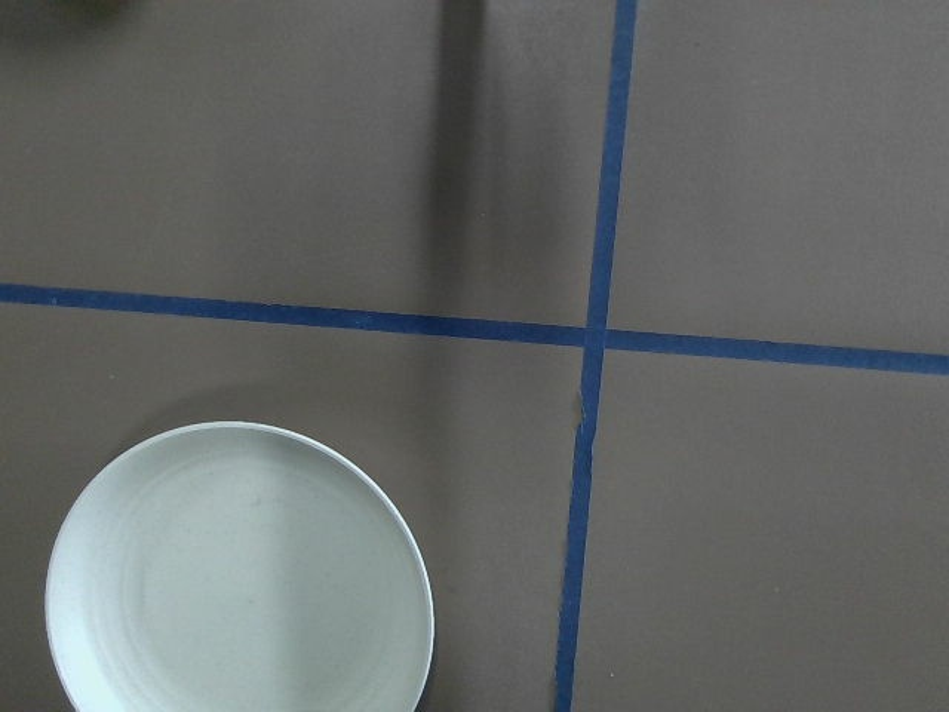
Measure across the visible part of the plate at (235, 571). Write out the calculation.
Real size ≈ 19.8 cm
Edge pixels: (49, 567), (424, 567)
Size in pixels = 424 - 49 = 375 px
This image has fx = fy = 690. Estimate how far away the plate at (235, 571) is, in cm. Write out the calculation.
Distance = focal length * real size / size in pixels = 690 * 19.8 / 375 = 36.4 cm
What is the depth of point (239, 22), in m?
0.351
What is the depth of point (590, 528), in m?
0.356
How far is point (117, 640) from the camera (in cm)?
37.0
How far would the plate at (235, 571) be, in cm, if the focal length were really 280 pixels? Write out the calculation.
Distance = focal length * real size / size in pixels = 280 * 19.8 / 375 = 14.8 cm
